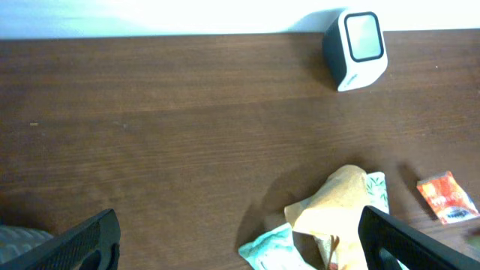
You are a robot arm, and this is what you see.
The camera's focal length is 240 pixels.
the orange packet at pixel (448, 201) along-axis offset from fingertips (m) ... 0.229
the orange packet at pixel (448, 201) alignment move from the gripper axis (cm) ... right by 33.2; down by 19.1
